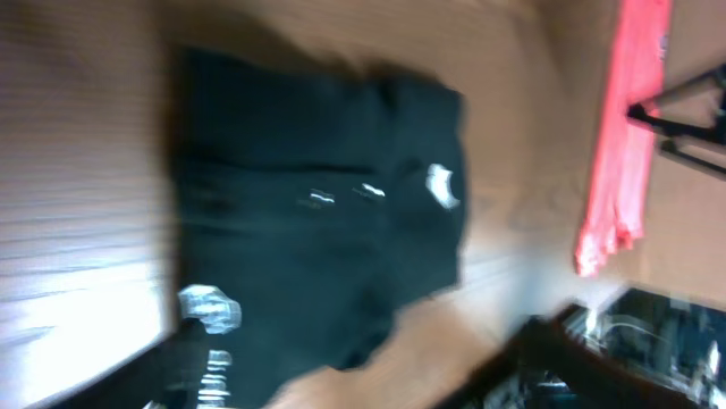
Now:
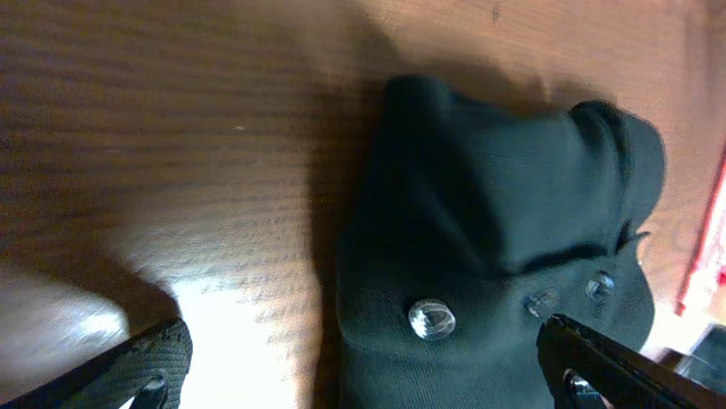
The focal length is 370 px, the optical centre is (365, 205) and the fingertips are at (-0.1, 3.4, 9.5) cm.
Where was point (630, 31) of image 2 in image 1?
[446, 27]
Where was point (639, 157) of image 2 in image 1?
[415, 109]
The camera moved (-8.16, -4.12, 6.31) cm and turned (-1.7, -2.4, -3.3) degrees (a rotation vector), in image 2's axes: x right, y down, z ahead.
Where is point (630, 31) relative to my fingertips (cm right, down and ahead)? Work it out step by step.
In image 1: (446, 27)
Lens distortion: small
Corrected for the turn = (446, 27) rotated by (1.7, 2.4, 3.3) degrees = (474, 17)
Shift in x = 474 - 630 = -156 px
Pixels from centre = 474 - 365 = 109 px
Depth = (focal length × move right - pixels from centre × move ahead) / shift = (370 × (-8.16) - 109 × 6.31) / (-156) = (-3019.2 - 687.79) / (-156) = -3706.99 / (-156) = 23.8 cm
Right of the camera ≈ 17.3 cm
Down from the camera ≈ -11.4 cm
From the fingertips = (right, down, depth) - fingertips = (17.3, -11.4, 23.8) - (-0.1, 3.4, 9.5) = (17.4, -14.8, 14.3) cm
Between the fingers? no
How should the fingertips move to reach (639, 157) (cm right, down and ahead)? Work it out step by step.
In image 1: (415, 109)
Lens distortion: small
Corrected for the turn = (415, 109) rotated by (1.7, 2.4, 3.3) degrees = (437, 100)
Shift in x = 437 - 639 = -202 px
Pixels from centre = 437 - 365 = 72 px
Depth = (focal length × move right - pixels from centre × move ahead) / shift = (370 × (-8.16) - 72 × 6.31) / (-202) = (-3019.2 - 454.32) / (-202) = -3473.52 / (-202) = 17.2 cm
Right of the camera ≈ 12.9 cm
Down from the camera ≈ -2.3 cm
From the fingertips = (right, down, depth) - fingertips = (12.9, -2.3, 17.2) - (-0.1, 3.4, 9.5) = (13.0, -5.7, 7.7) cm
Between the fingers? no
